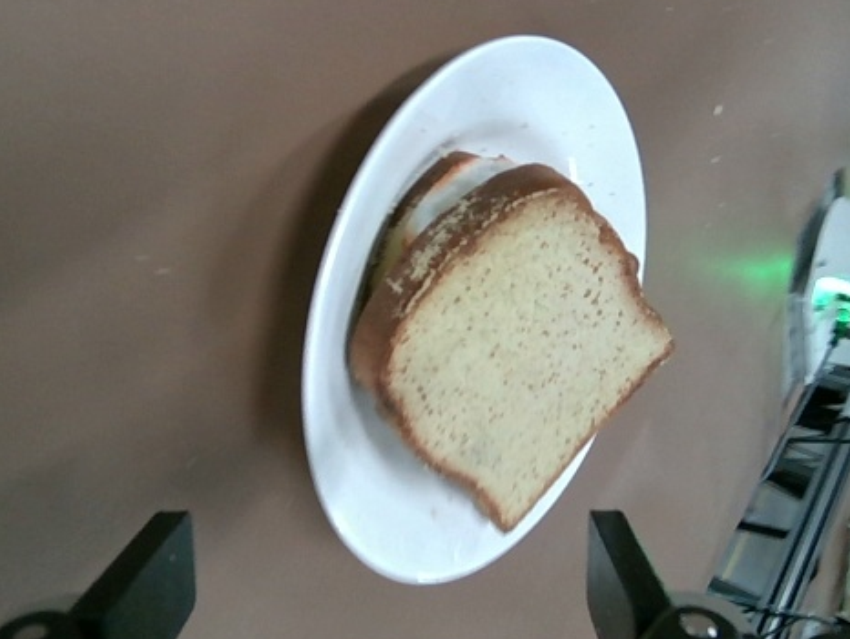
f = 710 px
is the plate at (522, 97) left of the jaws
no

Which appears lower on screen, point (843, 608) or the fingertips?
point (843, 608)

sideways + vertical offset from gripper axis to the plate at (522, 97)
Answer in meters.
0.044 m to the right and 0.116 m up

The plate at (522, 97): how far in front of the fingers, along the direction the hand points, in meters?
about 0.123 m

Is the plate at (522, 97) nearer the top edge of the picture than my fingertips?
yes

